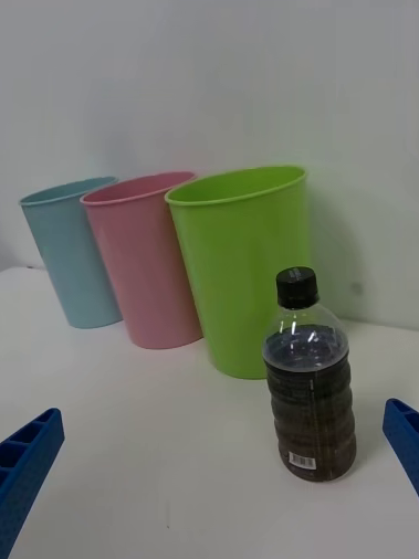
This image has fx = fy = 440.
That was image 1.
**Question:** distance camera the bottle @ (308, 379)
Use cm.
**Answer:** 32

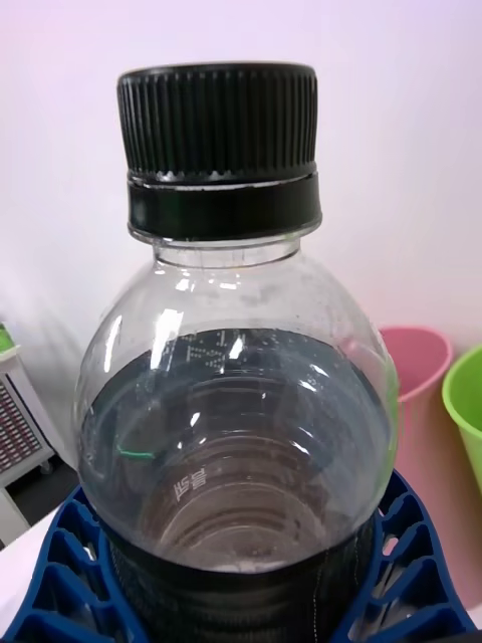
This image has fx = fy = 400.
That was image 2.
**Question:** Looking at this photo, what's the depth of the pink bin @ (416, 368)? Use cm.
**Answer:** 40

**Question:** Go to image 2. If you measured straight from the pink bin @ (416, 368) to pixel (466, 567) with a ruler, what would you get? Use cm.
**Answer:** 17

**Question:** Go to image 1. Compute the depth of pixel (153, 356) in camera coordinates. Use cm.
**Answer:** 61

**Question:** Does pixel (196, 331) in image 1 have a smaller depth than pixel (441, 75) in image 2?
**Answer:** No.

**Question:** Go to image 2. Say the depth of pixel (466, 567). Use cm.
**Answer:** 32

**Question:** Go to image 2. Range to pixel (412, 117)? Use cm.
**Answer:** 32

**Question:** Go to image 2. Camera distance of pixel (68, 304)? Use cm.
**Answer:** 100

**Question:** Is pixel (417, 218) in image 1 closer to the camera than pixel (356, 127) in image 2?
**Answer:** No.

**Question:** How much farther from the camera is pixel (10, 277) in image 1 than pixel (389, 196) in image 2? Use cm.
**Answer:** 72

